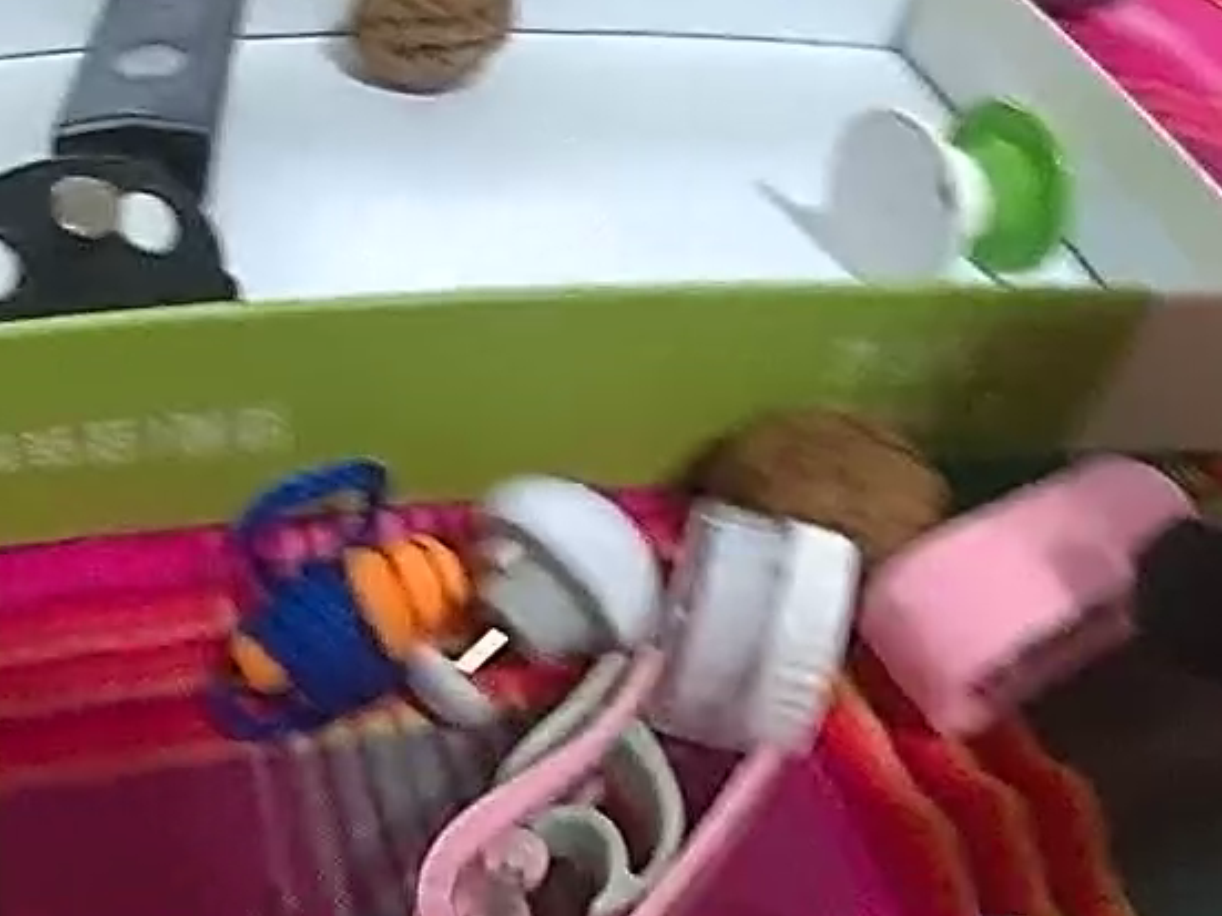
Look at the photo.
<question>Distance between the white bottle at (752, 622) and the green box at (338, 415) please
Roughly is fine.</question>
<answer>0.06 meters.</answer>
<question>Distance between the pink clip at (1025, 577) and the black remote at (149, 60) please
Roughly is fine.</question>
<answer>0.16 meters.</answer>
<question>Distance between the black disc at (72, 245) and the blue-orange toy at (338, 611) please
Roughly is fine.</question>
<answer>0.08 meters.</answer>
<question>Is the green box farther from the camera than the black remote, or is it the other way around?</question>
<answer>The black remote.</answer>
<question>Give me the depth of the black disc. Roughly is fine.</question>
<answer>0.17 meters.</answer>
